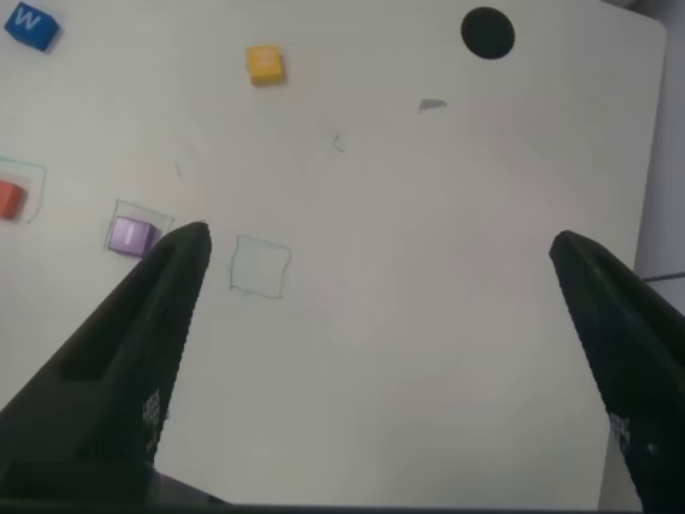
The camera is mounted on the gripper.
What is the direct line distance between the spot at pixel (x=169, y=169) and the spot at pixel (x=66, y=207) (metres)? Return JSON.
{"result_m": 0.094}
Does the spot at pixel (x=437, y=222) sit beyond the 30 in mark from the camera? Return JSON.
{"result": false}
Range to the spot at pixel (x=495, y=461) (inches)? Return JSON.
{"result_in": 16.5}
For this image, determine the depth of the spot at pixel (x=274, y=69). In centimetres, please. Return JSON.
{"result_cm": 42.9}
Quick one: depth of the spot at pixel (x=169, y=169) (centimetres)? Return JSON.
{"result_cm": 42.1}
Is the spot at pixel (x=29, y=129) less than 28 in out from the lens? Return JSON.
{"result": true}
